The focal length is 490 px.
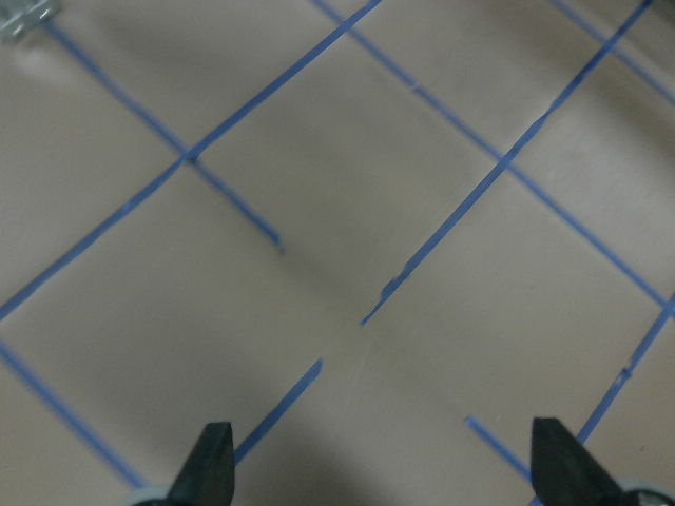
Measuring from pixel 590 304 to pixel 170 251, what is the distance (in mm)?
408

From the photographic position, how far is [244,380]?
45.4 cm

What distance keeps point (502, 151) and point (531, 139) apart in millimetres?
31

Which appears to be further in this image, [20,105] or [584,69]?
[584,69]

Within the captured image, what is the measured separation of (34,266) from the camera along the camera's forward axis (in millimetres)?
449

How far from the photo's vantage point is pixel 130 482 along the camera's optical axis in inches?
17.10

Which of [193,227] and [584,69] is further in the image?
[584,69]

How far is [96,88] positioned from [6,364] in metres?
0.266

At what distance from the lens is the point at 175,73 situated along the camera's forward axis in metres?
0.465

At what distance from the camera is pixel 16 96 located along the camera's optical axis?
1.494 feet

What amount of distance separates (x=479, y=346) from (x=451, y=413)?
0.227ft

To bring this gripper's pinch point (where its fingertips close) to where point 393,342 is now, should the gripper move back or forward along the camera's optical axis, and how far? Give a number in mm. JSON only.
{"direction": "forward", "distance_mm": 304}

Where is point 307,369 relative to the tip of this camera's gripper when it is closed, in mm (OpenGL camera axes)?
(-45, -52, -298)

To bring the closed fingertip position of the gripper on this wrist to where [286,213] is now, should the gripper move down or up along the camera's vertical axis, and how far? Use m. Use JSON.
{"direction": "up", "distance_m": 0.095}

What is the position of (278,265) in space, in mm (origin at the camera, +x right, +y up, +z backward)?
(-60, -12, -462)

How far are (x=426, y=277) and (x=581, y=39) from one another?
11.39 inches

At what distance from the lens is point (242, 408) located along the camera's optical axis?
453 millimetres

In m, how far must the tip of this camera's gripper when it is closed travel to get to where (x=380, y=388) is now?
0.310

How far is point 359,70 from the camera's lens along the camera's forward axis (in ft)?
1.561

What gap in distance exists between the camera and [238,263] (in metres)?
0.460

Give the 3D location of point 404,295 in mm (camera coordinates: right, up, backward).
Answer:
(60, -42, -467)

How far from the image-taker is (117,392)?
0.448 m

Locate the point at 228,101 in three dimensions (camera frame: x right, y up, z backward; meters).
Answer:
(-0.109, 0.144, -0.467)

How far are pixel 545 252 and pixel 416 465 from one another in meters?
0.240

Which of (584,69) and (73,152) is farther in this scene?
(584,69)
